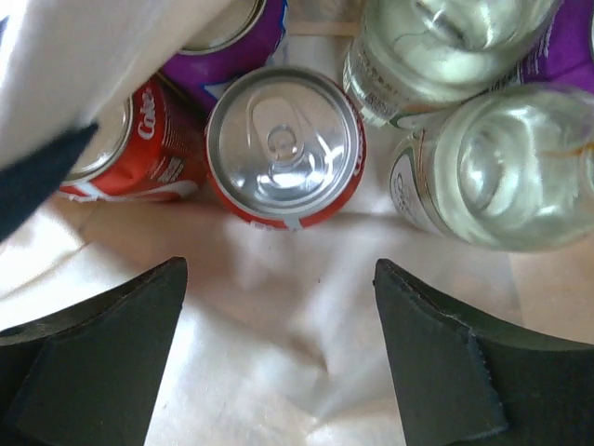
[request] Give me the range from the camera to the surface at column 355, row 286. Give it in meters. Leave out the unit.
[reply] 0.242
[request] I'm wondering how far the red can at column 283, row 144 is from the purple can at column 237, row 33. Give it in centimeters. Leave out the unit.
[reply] 4.4
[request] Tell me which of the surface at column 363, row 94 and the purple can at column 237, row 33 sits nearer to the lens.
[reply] purple can at column 237, row 33
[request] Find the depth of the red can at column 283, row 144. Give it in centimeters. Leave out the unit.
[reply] 12.9
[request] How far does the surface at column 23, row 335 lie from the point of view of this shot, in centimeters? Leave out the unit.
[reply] 7.3
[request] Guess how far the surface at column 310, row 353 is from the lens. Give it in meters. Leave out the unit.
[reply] 0.237
